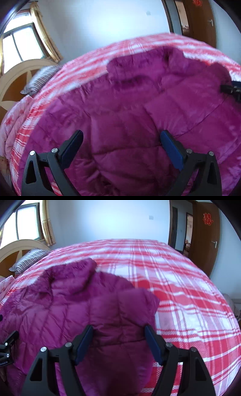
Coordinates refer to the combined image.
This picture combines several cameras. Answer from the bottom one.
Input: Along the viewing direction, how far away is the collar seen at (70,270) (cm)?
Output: 25.9 centimeters.
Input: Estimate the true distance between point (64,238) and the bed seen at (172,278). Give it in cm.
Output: 235.5 centimeters.
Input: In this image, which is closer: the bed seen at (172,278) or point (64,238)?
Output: The bed seen at (172,278).
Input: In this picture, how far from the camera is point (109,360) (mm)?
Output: 86 millimeters.
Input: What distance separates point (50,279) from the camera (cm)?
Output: 24.7 centimeters.
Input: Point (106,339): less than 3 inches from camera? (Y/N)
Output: N.
